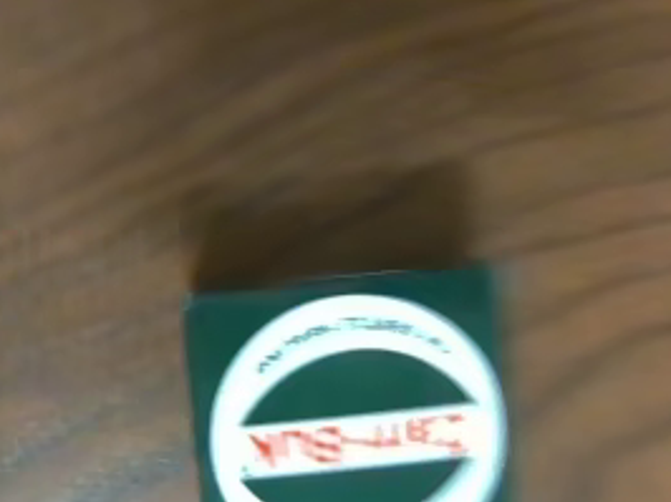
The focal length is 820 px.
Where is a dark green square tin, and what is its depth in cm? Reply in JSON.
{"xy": [354, 445], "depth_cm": 15.7}
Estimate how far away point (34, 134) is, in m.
0.17
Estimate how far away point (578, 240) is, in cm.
18.5
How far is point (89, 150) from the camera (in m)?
0.17
